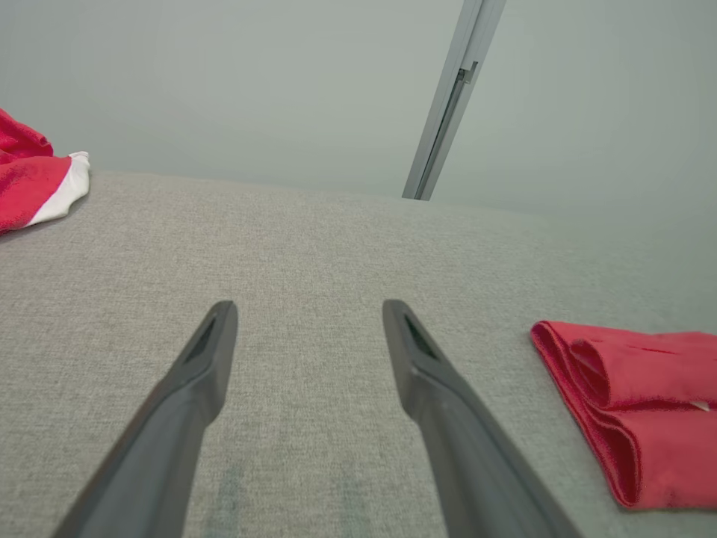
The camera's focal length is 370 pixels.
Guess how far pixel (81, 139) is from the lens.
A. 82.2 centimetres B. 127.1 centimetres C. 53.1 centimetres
C. 53.1 centimetres
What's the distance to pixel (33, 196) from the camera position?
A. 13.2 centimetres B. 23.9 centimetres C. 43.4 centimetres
B. 23.9 centimetres
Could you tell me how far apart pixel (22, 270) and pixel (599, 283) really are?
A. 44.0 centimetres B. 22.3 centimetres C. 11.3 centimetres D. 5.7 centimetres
A. 44.0 centimetres
